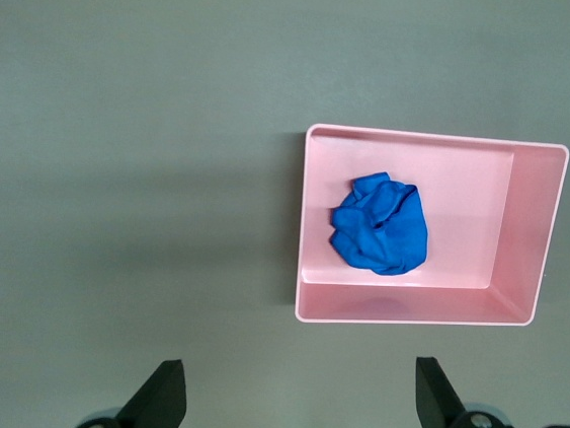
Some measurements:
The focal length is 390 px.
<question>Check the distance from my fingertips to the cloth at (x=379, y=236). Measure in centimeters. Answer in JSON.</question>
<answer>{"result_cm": 38.8}</answer>
